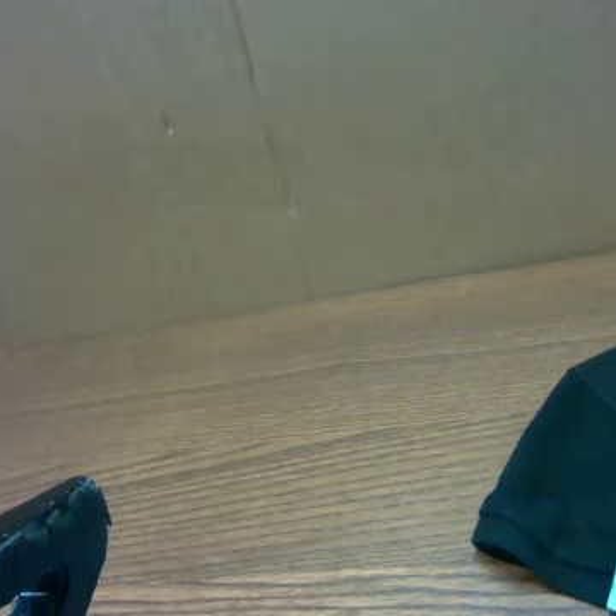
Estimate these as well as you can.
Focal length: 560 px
- side-to-side offset of the black garment seen at (553, 505) from fingertips
A. 4.1 in to the right
B. 4.1 in to the left
- A
- Please tell me the depth of the black garment seen at (553, 505) as seen from the camera.
A. 43.3 in
B. 81.7 in
C. 22.9 in
D. 12.1 in
- D
